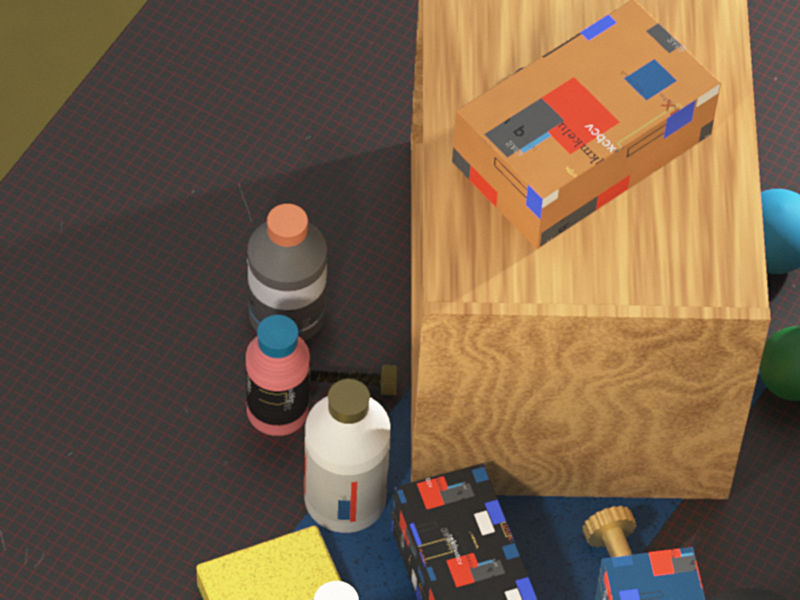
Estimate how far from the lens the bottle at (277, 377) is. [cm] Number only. 240
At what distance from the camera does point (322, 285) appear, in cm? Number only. 247
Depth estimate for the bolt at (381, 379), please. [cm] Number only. 248
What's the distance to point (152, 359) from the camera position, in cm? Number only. 250
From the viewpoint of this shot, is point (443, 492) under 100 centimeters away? no
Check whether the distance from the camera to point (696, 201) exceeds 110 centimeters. yes
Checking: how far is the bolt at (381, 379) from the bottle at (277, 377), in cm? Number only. 11
